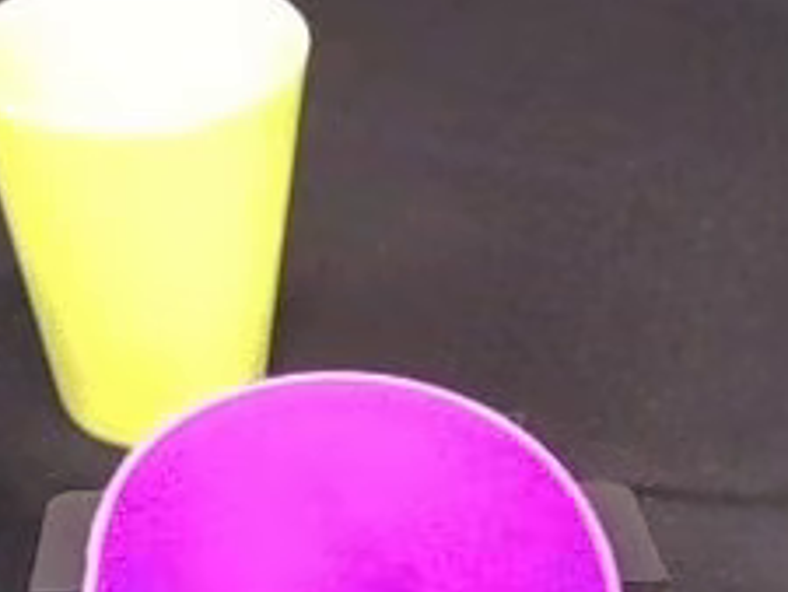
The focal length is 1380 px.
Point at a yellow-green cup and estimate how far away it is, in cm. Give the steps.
Pixel: (148, 296)
Edge pixels: (13, 236), (294, 149)
Size in pixels = √((294 − 13)² + (236 − 149)²) = 294 px
Real size ≈ 5.6 cm
Distance from the camera = focal length × real size ÷ size in pixels = 1380 × 5.6 ÷ 294 = 26.3 cm
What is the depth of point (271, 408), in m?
0.18
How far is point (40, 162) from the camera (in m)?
0.23
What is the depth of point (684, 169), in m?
0.36
